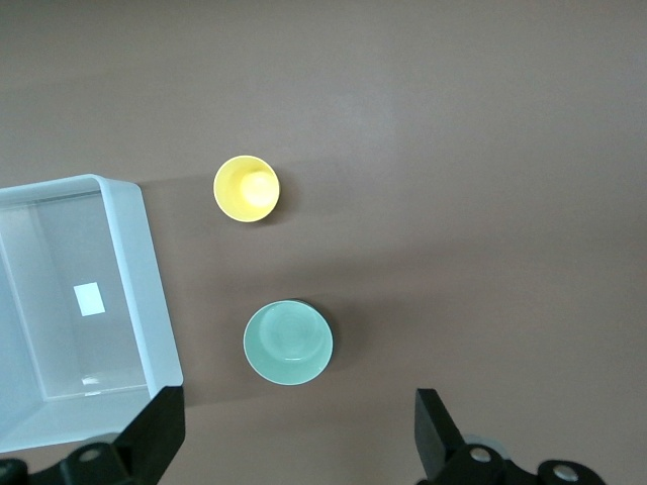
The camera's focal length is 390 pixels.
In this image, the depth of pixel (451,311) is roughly 55.7 cm.
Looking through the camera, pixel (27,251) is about 55.7 cm away.
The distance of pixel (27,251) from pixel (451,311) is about 61.2 cm.
